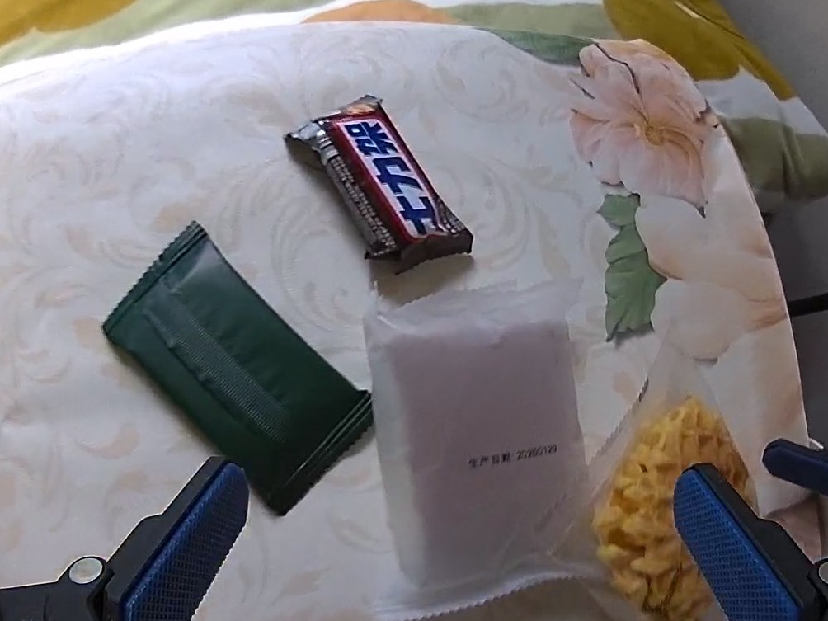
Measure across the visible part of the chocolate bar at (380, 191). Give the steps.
Physical span ≈ 3.1 cm
Opposite edges: (349, 214), (419, 165)
Apparent span = √((419 - 349)² + (214 - 165)²) = 85 px
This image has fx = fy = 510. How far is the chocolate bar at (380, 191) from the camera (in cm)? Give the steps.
Distance = focal length × physical span / apparent span = 510 × 3.1 / 85 = 18.6 cm
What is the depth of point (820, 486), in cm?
15.9
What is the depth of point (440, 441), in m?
0.14
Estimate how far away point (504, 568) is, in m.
0.14
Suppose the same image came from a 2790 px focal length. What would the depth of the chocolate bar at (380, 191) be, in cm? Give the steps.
Distance = focal length × physical span / apparent span = 2790 × 3.1 / 85 = 101.8 cm
